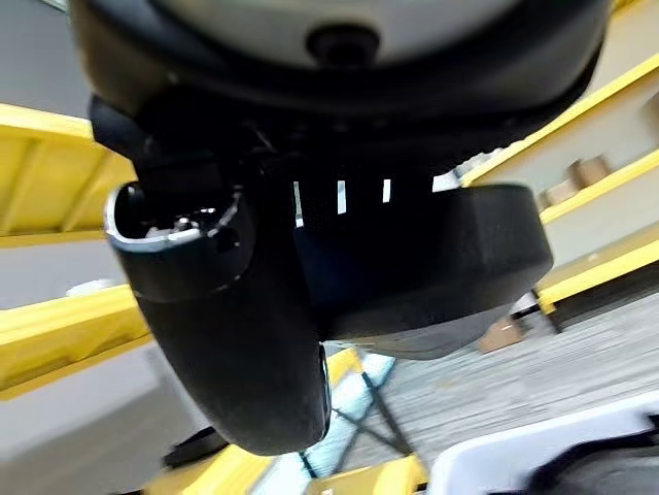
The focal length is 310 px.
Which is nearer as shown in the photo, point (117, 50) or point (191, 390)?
point (117, 50)

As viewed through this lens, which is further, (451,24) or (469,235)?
(469,235)

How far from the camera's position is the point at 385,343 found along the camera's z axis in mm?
90

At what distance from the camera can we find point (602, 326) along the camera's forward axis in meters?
1.377

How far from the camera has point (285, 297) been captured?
68 mm

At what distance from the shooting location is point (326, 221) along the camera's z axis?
8.9 centimetres

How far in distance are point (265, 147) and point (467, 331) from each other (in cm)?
7.6

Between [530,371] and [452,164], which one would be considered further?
[530,371]

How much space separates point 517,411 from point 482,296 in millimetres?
1437

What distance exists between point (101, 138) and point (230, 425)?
70 mm

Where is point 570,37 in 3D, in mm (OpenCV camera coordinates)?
(37, -34, 47)

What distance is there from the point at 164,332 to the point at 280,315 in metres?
0.025

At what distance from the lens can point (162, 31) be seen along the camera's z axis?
0.144ft

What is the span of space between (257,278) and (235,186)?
0.019 metres

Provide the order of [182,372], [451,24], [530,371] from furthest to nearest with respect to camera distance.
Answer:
1. [530,371]
2. [182,372]
3. [451,24]

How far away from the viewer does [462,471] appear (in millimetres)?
431

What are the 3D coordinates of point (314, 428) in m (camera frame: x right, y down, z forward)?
(-0.003, 0.044, 0.080)

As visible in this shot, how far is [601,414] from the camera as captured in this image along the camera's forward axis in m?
0.374

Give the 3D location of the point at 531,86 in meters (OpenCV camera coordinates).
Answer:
(0.035, -0.029, 0.053)

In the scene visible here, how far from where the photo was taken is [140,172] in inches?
2.39

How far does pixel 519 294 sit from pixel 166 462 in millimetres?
880

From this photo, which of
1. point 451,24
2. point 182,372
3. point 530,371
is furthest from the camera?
point 530,371

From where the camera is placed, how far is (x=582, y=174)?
4.796 feet
